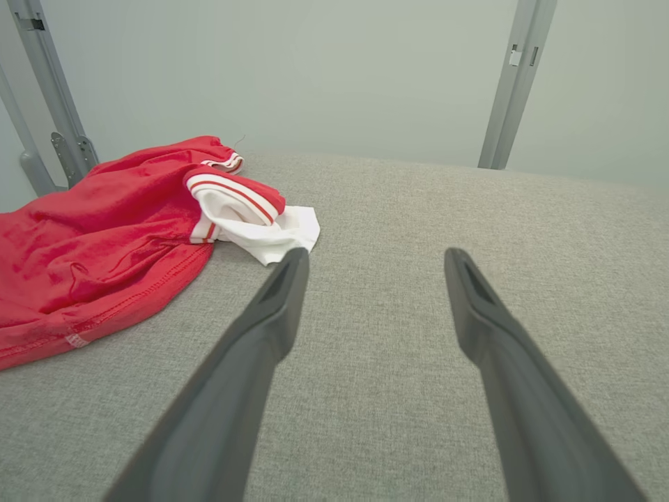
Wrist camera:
Operator: How do the surface at 268,310 and the surface at 358,328 compare, which is closer to the camera?
Robot: The surface at 268,310.
Operator: How do the surface at 145,476 and the surface at 1,129 compare, which is closer to the camera?
Robot: The surface at 145,476.
Operator: How do the surface at 230,411 and the surface at 369,60 compare, which is closer to the camera?
Robot: The surface at 230,411.
